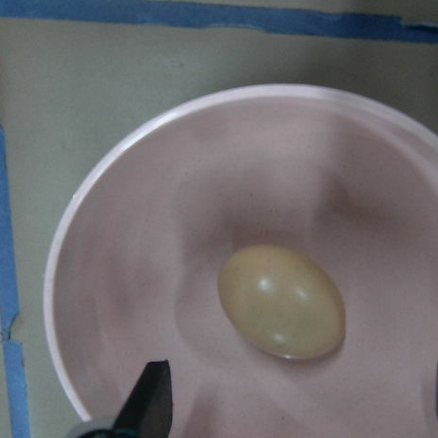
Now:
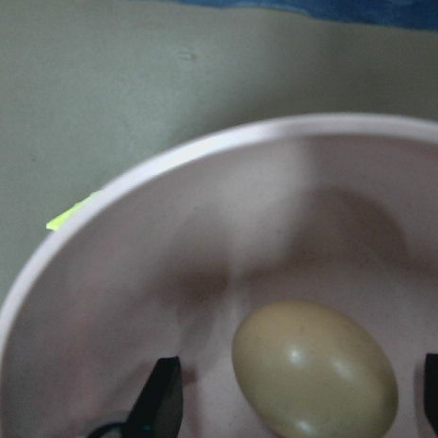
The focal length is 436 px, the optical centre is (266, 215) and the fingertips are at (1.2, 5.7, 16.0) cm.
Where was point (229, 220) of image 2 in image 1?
[214, 186]
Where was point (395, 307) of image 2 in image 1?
[343, 252]
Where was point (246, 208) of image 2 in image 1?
[226, 175]
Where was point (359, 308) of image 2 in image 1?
[317, 254]
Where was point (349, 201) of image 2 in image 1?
[301, 166]
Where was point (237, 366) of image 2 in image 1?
[221, 292]
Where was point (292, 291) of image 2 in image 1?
[266, 243]
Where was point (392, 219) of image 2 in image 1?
[334, 179]
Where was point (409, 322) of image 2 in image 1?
[355, 263]
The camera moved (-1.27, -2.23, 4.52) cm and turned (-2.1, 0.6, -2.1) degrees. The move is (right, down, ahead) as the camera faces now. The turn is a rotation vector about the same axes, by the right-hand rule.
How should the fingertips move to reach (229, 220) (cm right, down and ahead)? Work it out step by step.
Match in image 1: (214, 186)
Lens distortion: small
Without the rotation = (214, 186) rotated by (2.1, -0.6, 2.1) degrees = (211, 168)
Shift in y = 168 - 220 = -52 px
Pixels from centre = 168 - 215 = -47 px
Depth = (focal length × move down - pixels from centre × move ahead) / shift = (436 × (-2.23) - (-47) × 4.52) / (-52) = (-972.28 - (-212.44)) / (-52) = -759.84 / (-52) = 14.6 cm
Right of the camera = (x - centre x) × depth / focal length = (229 - 266) × 14.6 / 436 = -1.2 cm
Down from the camera = (y - centre y) × depth / focal length = (220 - 215) × 14.6 / 436 = 0.2 cm
From the fingertips = (right, down, depth) - fingertips = (-1.2, 0.2, 14.6) - (1.2, 5.7, 16.0) = (-2.4, -5.5, -1.4) cm
Between the fingers? no
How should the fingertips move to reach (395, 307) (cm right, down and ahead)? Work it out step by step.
Match in image 1: (343, 252)
Lens distortion: small
Without the rotation = (343, 252) rotated by (2.1, -0.6, 2.1) degrees = (337, 239)
Shift in y = 239 - 307 = -68 px
Pixels from centre = 239 - 215 = 24 px
Depth = (focal length × move down - pixels from centre × move ahead) / shift = (436 × (-2.23) - 24 × 4.52) / (-68) = (-972.28 - 108.48) / (-68) = -1080.76 / (-68) = 15.9 cm
Right of the camera = (x - centre x) × depth / focal length = (395 - 266) × 15.9 / 436 = 4.7 cm
Down from the camera = (y - centre y) × depth / focal length = (307 - 215) × 15.9 / 436 = 3.4 cm
From the fingertips = (right, down, depth) - fingertips = (4.7, 3.4, 15.9) - (1.2, 5.7, 16.0) = (3.5, -2.3, -0.1) cm
Between the fingers? no
